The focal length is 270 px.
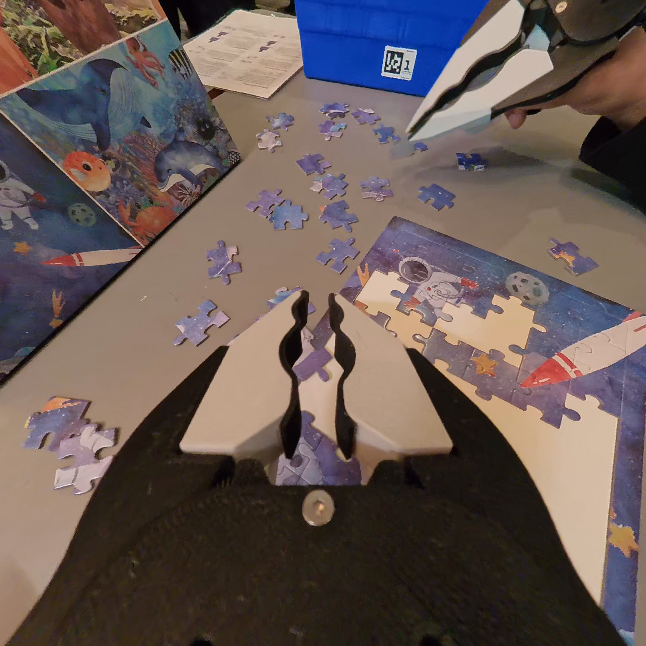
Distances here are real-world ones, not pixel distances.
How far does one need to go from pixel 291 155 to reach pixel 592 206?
316 millimetres

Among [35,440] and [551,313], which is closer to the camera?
[35,440]

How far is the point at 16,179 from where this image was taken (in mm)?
174

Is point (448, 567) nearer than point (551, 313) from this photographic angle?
Yes

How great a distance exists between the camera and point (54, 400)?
181mm

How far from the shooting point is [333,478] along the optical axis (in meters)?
0.16

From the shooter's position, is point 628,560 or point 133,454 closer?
point 133,454

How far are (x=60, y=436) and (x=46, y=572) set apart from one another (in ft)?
0.23

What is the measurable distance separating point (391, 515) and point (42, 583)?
8.05 inches

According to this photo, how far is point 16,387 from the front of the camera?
7.33 inches

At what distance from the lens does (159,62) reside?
0.736 feet

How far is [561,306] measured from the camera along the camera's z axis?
0.705 feet

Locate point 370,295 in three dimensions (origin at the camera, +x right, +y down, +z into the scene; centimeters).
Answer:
(3.9, -2.3, 22.1)

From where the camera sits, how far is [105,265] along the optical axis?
22.0cm

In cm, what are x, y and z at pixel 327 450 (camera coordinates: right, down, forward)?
(0.3, 7.8, 16.7)

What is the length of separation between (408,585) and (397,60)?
493 millimetres

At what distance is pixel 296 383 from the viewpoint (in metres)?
0.08

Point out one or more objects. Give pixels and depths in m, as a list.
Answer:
- blue cardboard puzzle board (524, 307): 0.215 m
